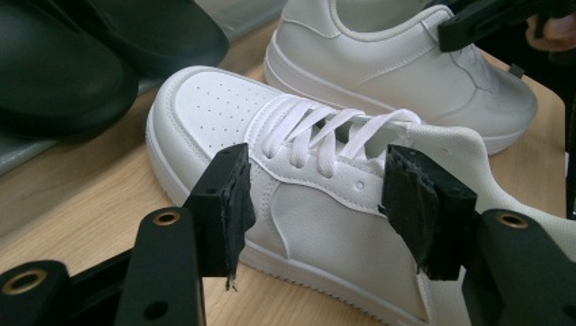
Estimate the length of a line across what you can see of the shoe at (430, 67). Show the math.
Real span: about 24.7 cm
Edge pixels: (280, 23), (534, 99)
Span in pixels = sqrt((534 - 280)^2 + (99 - 23)^2) = 265 px
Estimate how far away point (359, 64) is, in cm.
23.7
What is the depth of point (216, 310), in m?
0.169
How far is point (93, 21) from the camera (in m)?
0.217
